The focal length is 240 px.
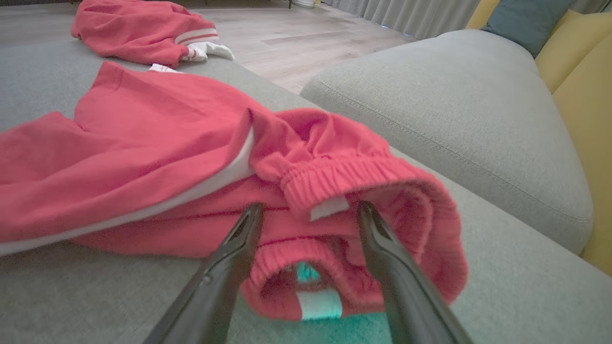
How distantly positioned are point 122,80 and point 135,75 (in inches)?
0.40

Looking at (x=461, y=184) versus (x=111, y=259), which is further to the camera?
(x=461, y=184)

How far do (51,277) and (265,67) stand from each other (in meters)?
1.412

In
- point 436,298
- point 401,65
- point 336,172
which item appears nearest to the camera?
point 436,298

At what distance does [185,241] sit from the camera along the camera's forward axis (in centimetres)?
10.5

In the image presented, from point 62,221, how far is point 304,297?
9.9cm

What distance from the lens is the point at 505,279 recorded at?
0.154 metres

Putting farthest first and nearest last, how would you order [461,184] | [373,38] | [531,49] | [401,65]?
[373,38] → [531,49] → [401,65] → [461,184]

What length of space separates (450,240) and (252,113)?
0.327 feet

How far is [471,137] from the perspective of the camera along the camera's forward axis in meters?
0.376

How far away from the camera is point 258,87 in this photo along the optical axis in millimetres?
299

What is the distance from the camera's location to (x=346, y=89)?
1.439 feet

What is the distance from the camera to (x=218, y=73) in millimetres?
301

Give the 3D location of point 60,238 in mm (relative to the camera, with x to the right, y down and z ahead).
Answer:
(-96, 19, 88)

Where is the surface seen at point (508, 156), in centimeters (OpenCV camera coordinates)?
(31.4, -5.3, 35.8)

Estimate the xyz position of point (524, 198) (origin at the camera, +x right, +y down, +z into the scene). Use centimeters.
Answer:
(32.1, 1.2, 33.6)

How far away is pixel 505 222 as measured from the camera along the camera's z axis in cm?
21.0

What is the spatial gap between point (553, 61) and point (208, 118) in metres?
1.847

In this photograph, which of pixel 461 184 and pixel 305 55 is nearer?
pixel 461 184

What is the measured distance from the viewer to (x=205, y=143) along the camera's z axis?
11.4cm

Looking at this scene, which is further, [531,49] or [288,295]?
[531,49]

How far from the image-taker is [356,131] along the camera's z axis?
10.6cm

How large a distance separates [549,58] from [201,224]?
207.7cm
